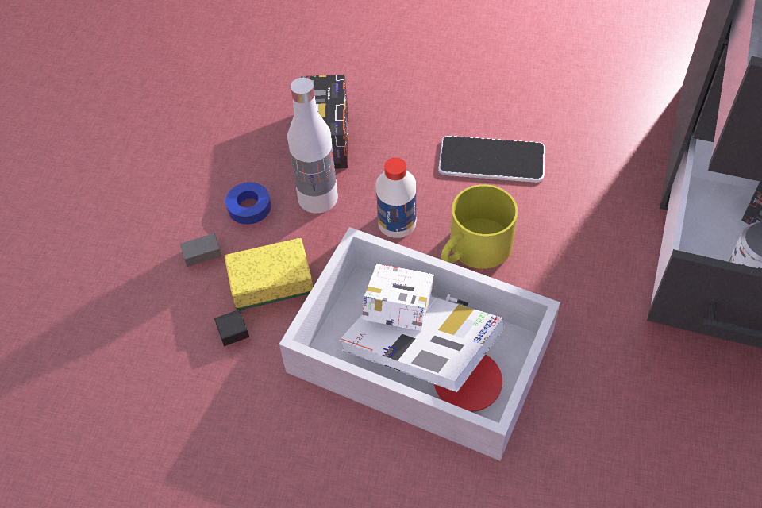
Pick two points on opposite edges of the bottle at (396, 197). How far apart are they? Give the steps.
Actual span ≈ 5.4 cm
Edge pixels: (376, 197), (415, 197)
Span in pixels = 415 - 376 = 39 px
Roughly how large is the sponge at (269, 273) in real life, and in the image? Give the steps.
Actual span ≈ 10.9 cm
Edge pixels: (230, 283), (308, 265)
Span in pixels = √((308 - 230)² + (283 - 265)²) = 80 px
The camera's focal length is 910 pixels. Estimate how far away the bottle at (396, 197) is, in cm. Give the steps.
Distance from the camera = focal length × actual span / span in pixels = 910 × 5.4 / 39 = 126.0 cm
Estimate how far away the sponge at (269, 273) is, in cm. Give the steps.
Distance from the camera = focal length × actual span / span in pixels = 910 × 10.9 / 80 = 124.0 cm
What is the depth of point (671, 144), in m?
1.400
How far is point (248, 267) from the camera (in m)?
1.245
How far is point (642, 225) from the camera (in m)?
1.314
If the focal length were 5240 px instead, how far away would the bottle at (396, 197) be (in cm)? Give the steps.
Distance from the camera = focal length × actual span / span in pixels = 5240 × 5.4 / 39 = 725.5 cm
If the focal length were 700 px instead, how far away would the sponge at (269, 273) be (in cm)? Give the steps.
Distance from the camera = focal length × actual span / span in pixels = 700 × 10.9 / 80 = 95.4 cm
